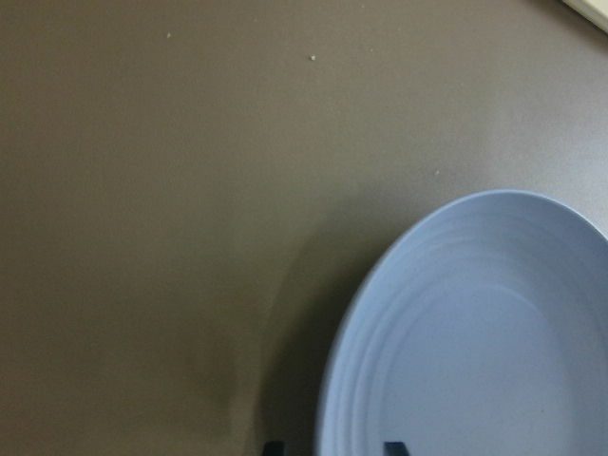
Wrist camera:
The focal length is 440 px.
closer one (point (370, 180), point (183, 23)) ... point (183, 23)
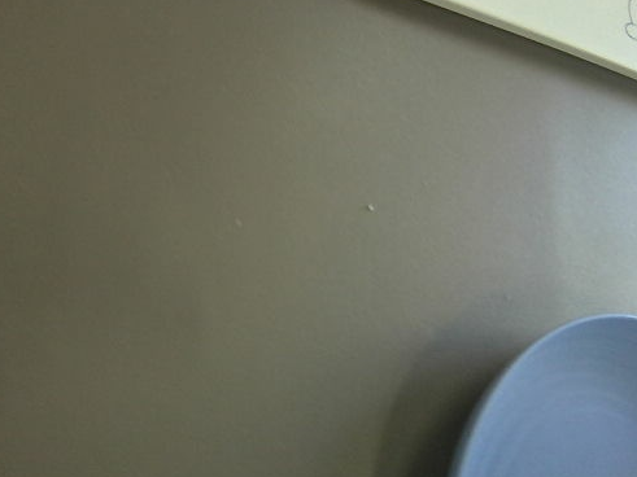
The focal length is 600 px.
closer one (point (424, 358), point (593, 113)) ... point (424, 358)
